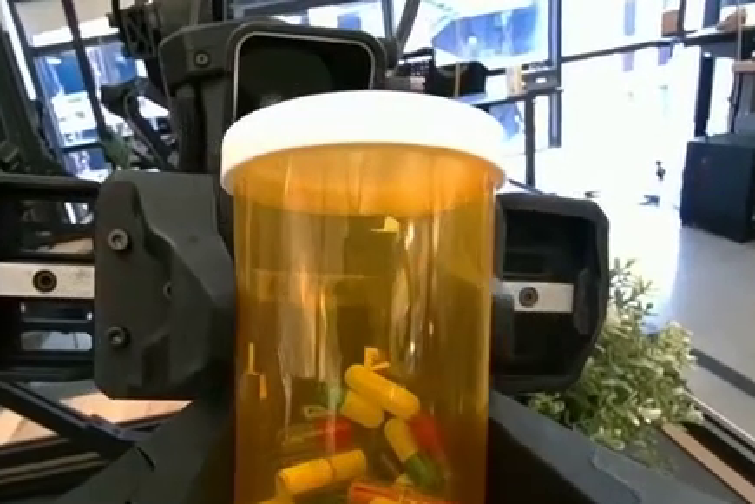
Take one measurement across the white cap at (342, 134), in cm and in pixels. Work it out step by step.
Real size ≈ 4.0 cm
Edges: (223, 144), (498, 123)
Size in pixels = √((498 - 223)² + (144 - 123)²) = 276 px
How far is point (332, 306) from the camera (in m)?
0.08
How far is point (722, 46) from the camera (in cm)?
302.8
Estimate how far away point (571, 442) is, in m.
0.08
